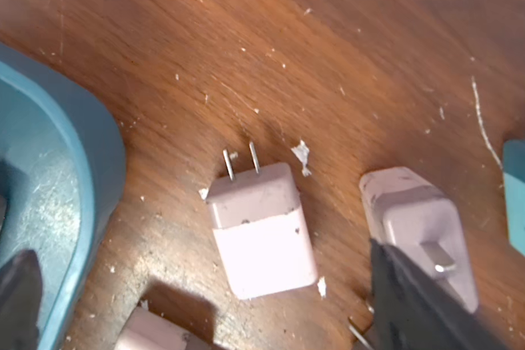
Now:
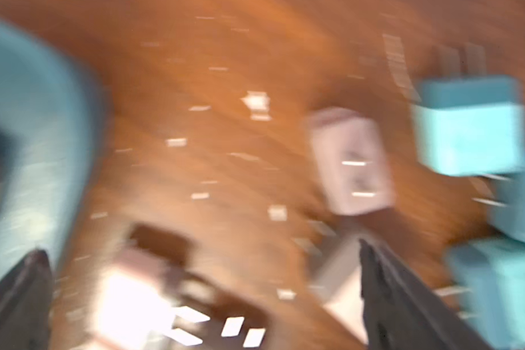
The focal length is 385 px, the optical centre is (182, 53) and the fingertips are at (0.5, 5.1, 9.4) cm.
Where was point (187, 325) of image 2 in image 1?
out of view
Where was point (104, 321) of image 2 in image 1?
out of view
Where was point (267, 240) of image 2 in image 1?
[308, 318]
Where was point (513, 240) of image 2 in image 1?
out of view
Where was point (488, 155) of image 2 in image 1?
out of view
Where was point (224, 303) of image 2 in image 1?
out of view
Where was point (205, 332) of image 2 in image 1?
out of view
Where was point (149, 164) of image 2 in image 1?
[171, 216]
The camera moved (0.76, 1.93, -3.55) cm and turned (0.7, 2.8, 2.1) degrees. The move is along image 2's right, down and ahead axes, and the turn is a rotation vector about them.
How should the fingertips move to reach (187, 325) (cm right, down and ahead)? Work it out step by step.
Match in image 1: out of view, so can't triangulate
Estimated depth ≈ 22.5 cm
Right of the camera ≈ 0.3 cm
Down from the camera ≈ 14.9 cm
From the fingertips = (right, down, depth) - fingertips = (0.3, 14.9, 22.5) - (0.5, 5.1, 9.4) = (-0.2, 9.8, 13.1) cm
Is that point where the fingertips would close? no
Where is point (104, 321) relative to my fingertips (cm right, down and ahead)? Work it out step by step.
Match in image 1: out of view, so can't triangulate
Estimated depth ≈ 21.0 cm
Right of the camera ≈ -4.3 cm
Down from the camera ≈ 13.7 cm
From the fingertips = (right, down, depth) - fingertips = (-4.3, 13.7, 21.0) - (0.5, 5.1, 9.4) = (-4.8, 8.6, 11.6) cm
Is that point where the fingertips would close? no
